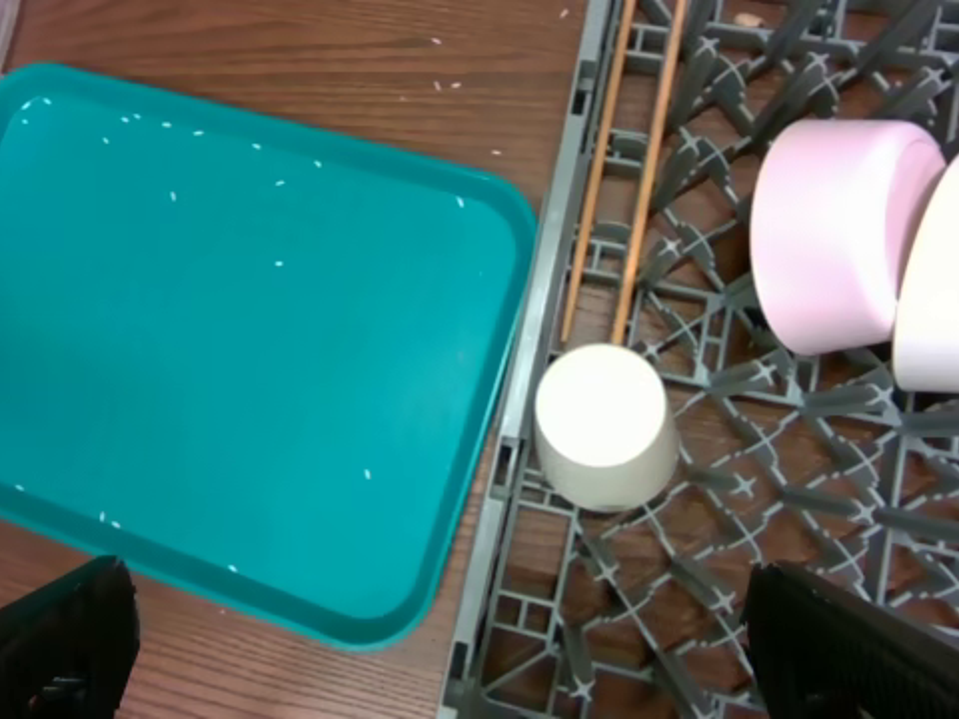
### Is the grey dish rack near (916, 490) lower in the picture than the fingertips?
no

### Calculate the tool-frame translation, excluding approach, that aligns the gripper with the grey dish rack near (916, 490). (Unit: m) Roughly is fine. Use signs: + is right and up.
0.26, -0.15

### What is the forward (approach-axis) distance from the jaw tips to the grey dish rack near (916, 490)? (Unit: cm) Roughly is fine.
23

